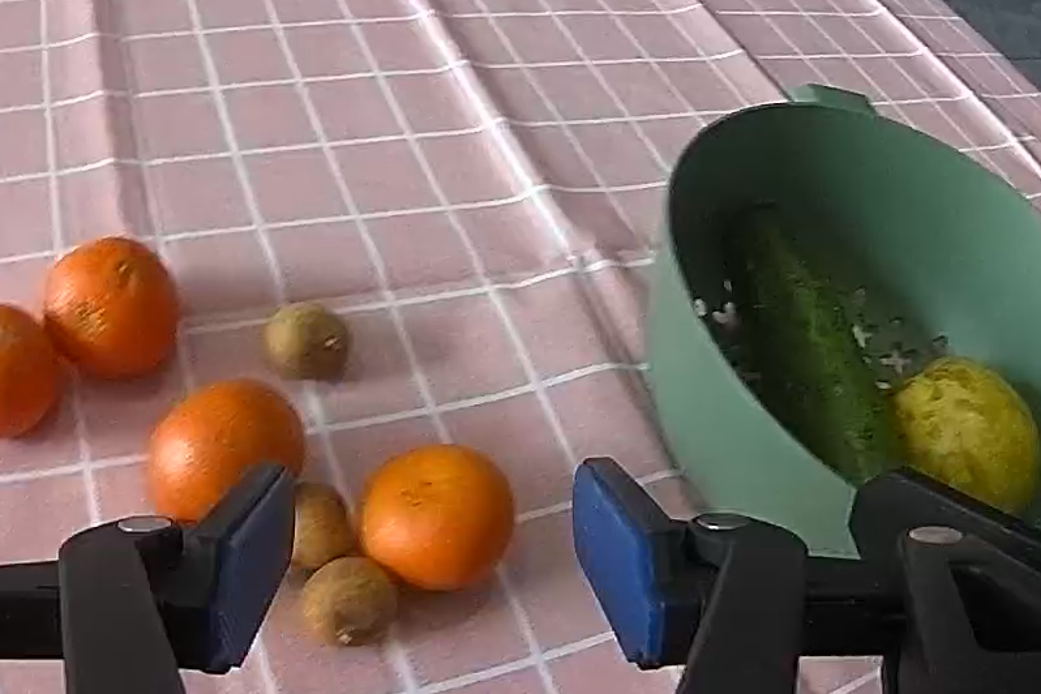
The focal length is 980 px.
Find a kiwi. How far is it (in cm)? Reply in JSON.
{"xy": [305, 342], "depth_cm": 31.1}
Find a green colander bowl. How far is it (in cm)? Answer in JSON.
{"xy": [975, 260], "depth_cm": 35.9}
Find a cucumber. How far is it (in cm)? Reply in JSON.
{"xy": [805, 339], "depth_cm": 31.2}
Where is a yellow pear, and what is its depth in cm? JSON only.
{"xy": [968, 431], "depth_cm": 28.4}
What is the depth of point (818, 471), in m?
0.233
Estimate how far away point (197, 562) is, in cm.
10.4
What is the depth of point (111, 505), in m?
0.278
